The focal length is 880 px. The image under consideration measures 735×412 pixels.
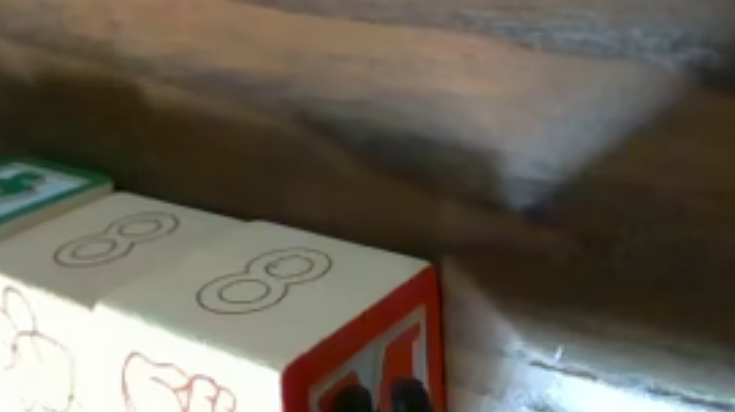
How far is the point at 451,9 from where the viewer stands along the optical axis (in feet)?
0.326

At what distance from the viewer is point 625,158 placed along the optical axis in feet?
0.306

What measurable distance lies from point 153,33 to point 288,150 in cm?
2.9

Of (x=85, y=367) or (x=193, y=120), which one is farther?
(x=193, y=120)

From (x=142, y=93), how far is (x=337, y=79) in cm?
3.9

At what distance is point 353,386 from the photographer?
101 mm

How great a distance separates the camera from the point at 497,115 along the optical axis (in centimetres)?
10.0

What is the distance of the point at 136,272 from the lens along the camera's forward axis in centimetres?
11.5

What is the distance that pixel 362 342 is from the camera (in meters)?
0.101

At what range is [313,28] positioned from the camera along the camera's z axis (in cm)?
11.2

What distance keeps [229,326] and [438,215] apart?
29mm

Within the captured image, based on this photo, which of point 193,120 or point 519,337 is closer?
point 519,337

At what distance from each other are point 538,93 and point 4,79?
0.105m

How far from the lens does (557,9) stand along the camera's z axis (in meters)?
0.092

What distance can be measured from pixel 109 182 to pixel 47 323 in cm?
3.5

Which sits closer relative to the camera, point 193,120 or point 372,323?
point 372,323

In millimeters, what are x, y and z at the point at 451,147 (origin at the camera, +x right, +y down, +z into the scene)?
(10, -7, 106)

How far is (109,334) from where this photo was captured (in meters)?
0.105

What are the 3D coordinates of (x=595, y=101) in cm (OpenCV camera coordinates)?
(2.4, -1.1, 9.3)

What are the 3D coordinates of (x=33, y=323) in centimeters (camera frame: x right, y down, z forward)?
(-4.3, 1.5, 11.5)
